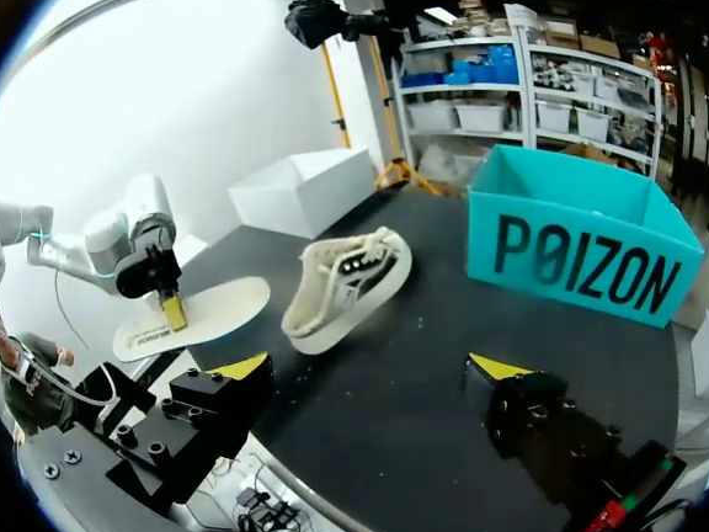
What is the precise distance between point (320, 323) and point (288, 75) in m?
2.030

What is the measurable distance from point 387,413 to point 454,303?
0.192m

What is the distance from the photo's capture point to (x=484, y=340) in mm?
304

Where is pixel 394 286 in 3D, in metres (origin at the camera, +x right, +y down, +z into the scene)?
(0.064, 0.033, 0.416)

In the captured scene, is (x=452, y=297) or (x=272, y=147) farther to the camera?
(x=272, y=147)

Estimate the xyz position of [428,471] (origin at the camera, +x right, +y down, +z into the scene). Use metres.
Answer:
(0.072, 0.211, 0.198)

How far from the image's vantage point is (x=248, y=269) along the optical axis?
601mm

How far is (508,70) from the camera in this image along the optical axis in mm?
1317

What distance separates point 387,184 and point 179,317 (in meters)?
2.455

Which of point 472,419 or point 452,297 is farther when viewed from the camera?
point 452,297

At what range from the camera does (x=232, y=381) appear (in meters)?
0.070

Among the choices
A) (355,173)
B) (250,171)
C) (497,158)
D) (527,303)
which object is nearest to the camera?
(527,303)

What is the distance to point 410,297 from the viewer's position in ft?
1.319

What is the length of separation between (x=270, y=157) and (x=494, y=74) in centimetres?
188.2

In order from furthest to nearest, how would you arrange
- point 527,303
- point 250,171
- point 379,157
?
point 379,157
point 250,171
point 527,303

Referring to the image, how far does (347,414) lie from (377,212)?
1.664ft

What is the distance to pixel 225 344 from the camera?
16.36 inches

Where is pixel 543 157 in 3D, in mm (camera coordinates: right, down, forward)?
(398, -236, 412)

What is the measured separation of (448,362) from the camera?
296mm

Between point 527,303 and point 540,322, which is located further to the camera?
point 527,303

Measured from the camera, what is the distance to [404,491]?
0.186 m

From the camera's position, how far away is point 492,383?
78 millimetres
